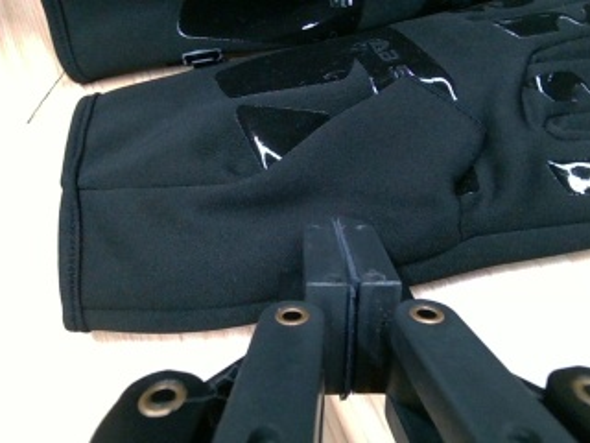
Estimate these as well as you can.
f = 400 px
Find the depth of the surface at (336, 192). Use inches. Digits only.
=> 5.6
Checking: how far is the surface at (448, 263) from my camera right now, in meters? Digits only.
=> 0.142
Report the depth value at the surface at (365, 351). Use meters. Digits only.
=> 0.077
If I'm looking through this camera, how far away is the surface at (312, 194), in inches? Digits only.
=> 5.6
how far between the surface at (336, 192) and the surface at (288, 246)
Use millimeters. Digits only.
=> 27
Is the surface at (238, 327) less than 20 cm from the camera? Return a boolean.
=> True
